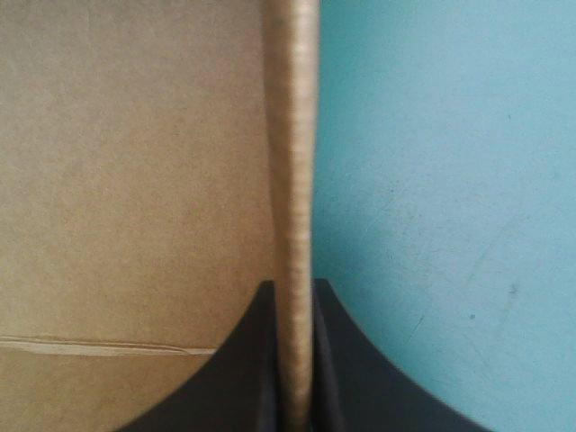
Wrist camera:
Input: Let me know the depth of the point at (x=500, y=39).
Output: ~402 millimeters.
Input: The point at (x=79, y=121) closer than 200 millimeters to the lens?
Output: Yep.
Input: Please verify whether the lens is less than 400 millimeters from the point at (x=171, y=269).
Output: Yep.
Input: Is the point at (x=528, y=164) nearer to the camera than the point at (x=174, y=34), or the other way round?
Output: The point at (x=174, y=34).
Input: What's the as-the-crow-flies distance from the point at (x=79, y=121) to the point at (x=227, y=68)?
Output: ~56 millimeters.
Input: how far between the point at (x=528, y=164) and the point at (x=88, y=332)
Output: ~344 millimeters.
